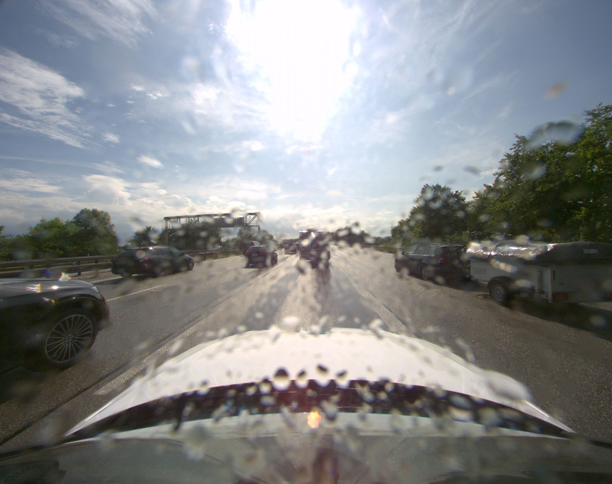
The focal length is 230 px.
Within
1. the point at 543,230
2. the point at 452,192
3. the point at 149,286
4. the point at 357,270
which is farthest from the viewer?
the point at 452,192

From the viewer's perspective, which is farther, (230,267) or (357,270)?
(230,267)

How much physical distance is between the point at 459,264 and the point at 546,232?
11682 millimetres

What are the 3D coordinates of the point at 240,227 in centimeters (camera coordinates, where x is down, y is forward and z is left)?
(-280, 4821, 1473)

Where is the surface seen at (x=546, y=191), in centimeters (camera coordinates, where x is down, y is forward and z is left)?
(-311, 1457, -1504)

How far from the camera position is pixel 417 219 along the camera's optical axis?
1271 inches

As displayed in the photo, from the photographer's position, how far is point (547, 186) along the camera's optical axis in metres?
14.2

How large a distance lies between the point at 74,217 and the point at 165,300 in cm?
4691

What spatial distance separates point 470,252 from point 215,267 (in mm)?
13613

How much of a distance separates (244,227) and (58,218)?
3369 centimetres

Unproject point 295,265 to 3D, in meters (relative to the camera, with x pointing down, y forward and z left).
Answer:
(1.68, 15.34, 1.01)

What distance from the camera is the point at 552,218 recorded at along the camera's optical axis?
48.6 ft

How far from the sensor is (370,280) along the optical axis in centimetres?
892

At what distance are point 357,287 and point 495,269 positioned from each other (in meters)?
3.61

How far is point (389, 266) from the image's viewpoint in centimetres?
1349

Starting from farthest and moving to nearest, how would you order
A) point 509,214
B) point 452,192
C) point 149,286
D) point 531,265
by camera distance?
point 452,192
point 509,214
point 149,286
point 531,265

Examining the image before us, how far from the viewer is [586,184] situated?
1277cm

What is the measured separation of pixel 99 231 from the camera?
127ft

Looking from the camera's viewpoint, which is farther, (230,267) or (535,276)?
(230,267)

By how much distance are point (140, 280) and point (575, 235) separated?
72.9ft

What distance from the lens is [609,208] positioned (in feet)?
40.7

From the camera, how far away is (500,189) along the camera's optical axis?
23004mm
